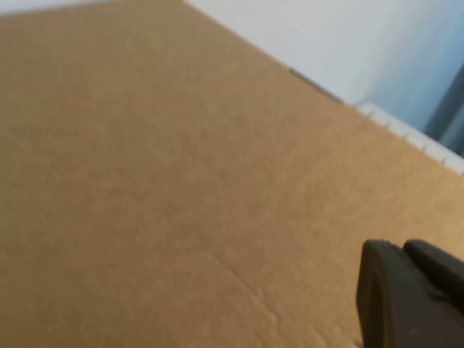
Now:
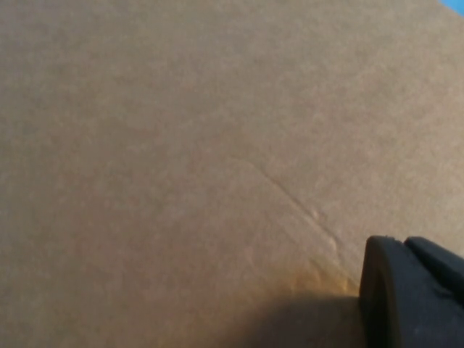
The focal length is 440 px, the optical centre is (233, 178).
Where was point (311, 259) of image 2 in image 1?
[255, 331]
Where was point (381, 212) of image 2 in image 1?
[313, 292]
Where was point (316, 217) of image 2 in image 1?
[261, 297]
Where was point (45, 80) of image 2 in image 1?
[51, 192]
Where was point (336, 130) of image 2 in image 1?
[280, 225]
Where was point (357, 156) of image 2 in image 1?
[296, 246]
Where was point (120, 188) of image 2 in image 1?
[106, 277]
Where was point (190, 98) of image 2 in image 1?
[165, 202]
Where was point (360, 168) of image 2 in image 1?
[298, 256]
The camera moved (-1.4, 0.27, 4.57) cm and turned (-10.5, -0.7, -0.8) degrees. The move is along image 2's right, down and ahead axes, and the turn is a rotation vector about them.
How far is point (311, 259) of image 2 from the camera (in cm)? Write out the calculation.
In image 1: (255, 331)
Lens distortion: small
Without the rotation = (255, 331) rotated by (10.5, 0.7, 0.8) degrees = (258, 246)
Parallax in x = 258 − 311 = -53 px
Pixels from centre = 258 − 233 = 25 px
Depth = (focal length × move right − pixels from centre × move ahead) ÷ parallax = (440 × (-1.4) − 25 × 4.57) ÷ (-53) = (-616 − 114.25) ÷ (-53) = -730.25 ÷ (-53) = 13.8 cm
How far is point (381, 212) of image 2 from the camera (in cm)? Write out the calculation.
In image 1: (313, 292)
Lens distortion: small
Without the rotation = (313, 292) rotated by (10.5, 0.7, 0.8) degrees = (315, 210)
Parallax in x = 315 − 381 = -66 px
Pixels from centre = 315 − 233 = 82 px
Depth = (focal length × move right − pixels from centre × move ahead) ÷ parallax = (440 × (-1.4) − 82 × 4.57) ÷ (-66) = (-616 − 374.74) ÷ (-66) = -990.74 ÷ (-66) = 15.0 cm
